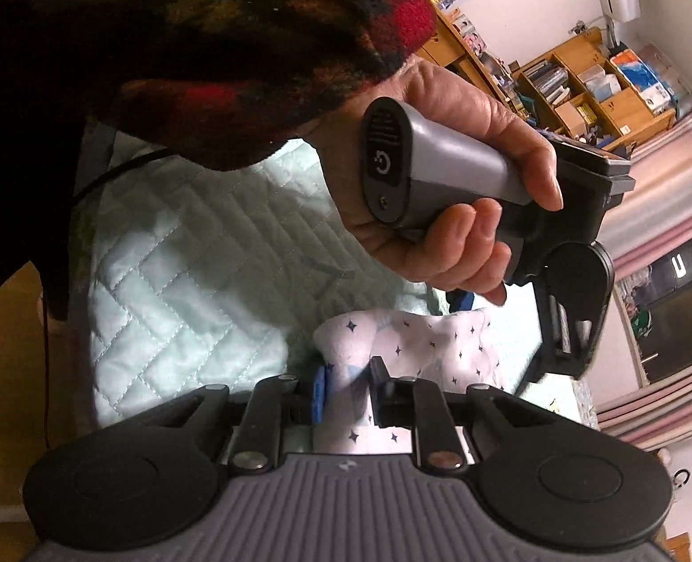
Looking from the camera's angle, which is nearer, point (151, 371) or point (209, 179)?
point (151, 371)

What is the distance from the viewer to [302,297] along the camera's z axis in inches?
6.75

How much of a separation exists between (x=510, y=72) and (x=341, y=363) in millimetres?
2739

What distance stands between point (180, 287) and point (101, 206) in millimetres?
51

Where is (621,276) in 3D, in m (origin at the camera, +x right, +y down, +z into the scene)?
(1.962, -0.036, 1.770)

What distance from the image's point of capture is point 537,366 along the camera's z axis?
0.653 feet

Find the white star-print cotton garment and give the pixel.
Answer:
(419, 337)

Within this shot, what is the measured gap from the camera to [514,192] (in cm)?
13.5

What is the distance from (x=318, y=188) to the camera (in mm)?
219

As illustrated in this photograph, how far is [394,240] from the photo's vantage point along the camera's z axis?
14.2cm

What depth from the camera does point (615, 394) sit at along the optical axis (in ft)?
5.77

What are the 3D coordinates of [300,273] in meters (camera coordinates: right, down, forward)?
(-0.024, -0.004, 0.177)

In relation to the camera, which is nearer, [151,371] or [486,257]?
[151,371]

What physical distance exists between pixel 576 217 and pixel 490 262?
0.07 meters

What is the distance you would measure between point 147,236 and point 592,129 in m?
2.72

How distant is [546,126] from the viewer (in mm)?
1938

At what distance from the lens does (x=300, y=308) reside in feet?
0.55

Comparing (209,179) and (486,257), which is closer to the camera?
(486,257)
